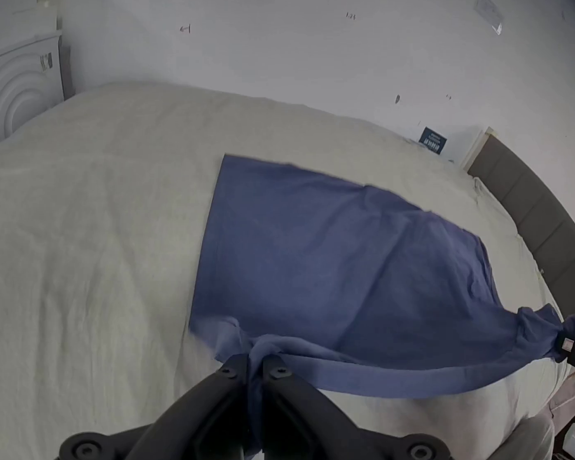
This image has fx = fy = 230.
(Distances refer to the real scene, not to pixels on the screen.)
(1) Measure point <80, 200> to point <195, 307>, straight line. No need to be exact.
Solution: The segment joining point <80, 200> and point <195, 307> has a length of 256 mm.
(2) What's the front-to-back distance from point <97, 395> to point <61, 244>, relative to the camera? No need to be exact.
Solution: How much farther point <61, 244> is than point <97, 395> from the camera: 80 mm.
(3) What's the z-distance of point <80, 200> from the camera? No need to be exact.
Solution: The estimated depth of point <80, 200> from the camera is 257 mm.
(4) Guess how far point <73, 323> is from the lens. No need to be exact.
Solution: Relative to the camera, point <73, 323> sits at a depth of 156 mm.
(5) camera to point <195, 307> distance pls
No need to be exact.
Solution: The z-distance from the camera to point <195, 307> is 219 mm.
